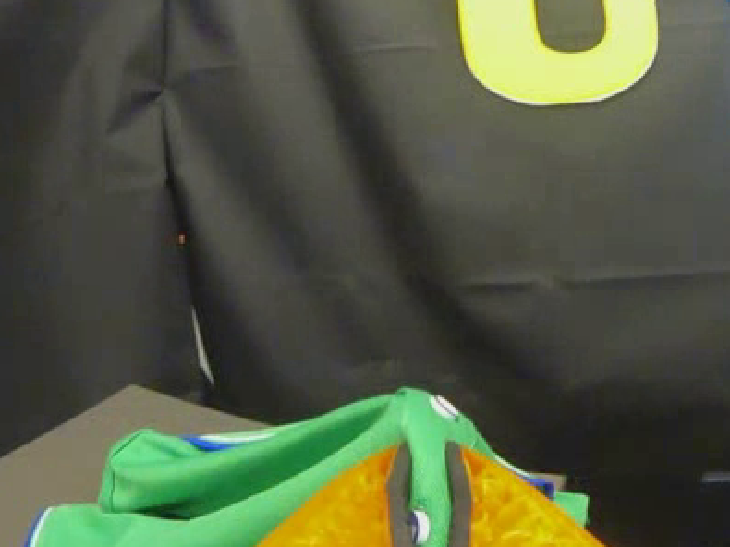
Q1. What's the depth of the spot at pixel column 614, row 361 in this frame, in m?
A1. About 0.832 m

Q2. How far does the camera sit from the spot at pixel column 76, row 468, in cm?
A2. About 38.2 cm

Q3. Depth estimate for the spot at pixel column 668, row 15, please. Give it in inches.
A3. About 27.5 in

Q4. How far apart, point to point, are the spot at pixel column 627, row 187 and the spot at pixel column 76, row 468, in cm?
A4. About 75.6 cm

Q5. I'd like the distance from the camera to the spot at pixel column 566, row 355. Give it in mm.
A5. About 864 mm

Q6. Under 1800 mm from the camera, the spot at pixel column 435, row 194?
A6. Yes

